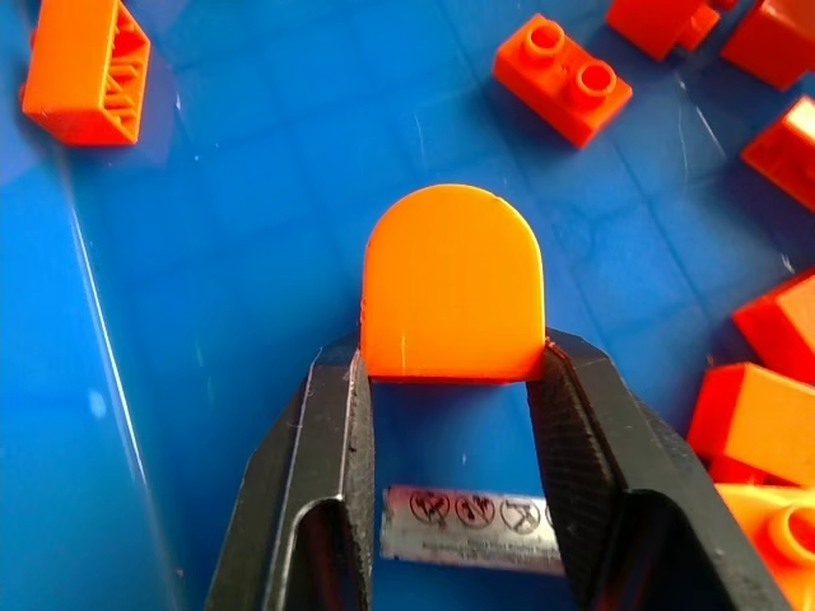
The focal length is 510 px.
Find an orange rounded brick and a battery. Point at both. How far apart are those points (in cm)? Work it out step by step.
Orange rounded brick: at (452, 287), depth ≈ 8.8 cm
Battery: at (471, 516), depth ≈ 9.9 cm
Offset in the image plane ≈ 4.5 cm
Depth offset = 9.9 - 8.8 = 1.1 cm
Straight-line distance = sqrt(offset in the image plane^2 + depth offset^2) = sqrt(4.5^2 + 1.1^2) = 4.6 cm
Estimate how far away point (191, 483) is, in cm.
10.8
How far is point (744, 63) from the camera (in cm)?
12.5
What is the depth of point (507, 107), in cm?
12.7
